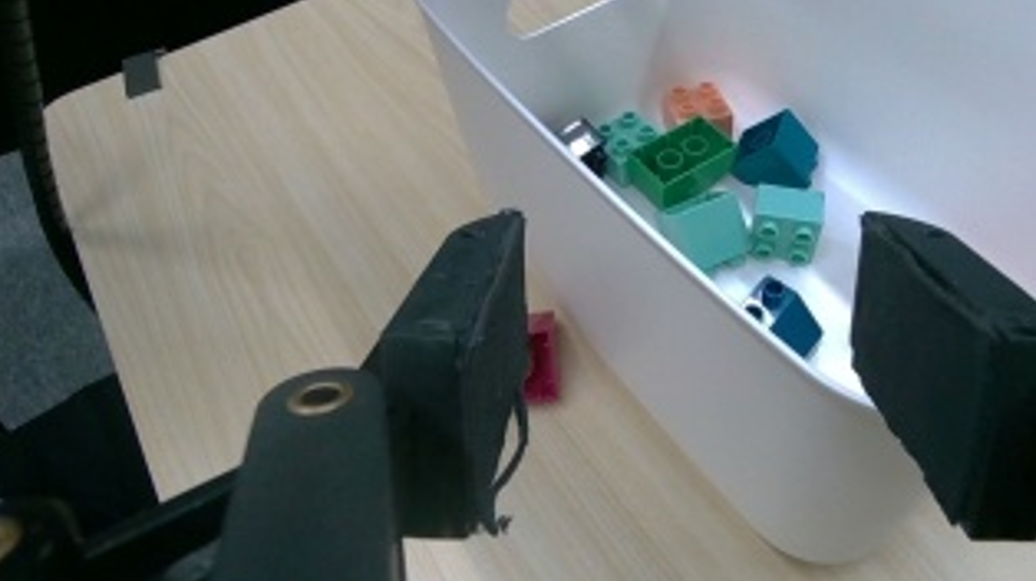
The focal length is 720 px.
For the teal studded plastic brick at (786, 222), the width is 31 millimeters.
Checking the teal studded plastic brick at (786, 222) against the white smooth-walled bin, the farther from the camera turns out to be the teal studded plastic brick.
